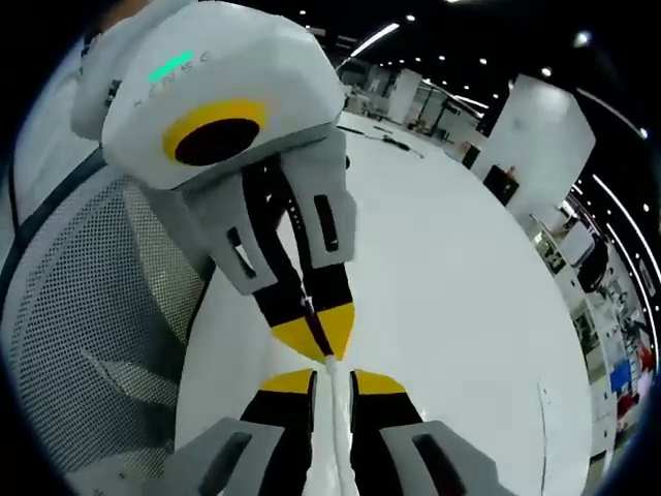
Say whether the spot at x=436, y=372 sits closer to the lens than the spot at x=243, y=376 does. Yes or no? No
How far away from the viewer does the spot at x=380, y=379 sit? The spot at x=380, y=379 sits about 91 millimetres away.
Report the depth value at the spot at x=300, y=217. The depth is 98 millimetres.
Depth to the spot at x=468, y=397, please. Roughly 206 millimetres from the viewpoint.
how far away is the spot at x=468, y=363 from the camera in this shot 240 millimetres, roughly.
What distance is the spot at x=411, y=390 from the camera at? 202 millimetres.
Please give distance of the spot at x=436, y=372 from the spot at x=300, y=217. About 245 millimetres, straight-line.
